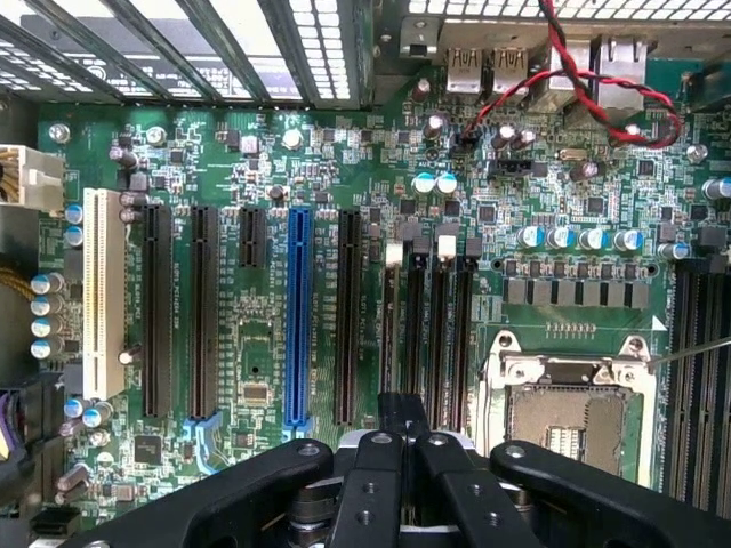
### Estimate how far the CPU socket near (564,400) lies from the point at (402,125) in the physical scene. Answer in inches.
5.4

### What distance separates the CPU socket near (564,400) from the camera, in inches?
7.6

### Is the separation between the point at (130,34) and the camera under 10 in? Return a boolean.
true

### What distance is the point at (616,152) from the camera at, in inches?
7.5

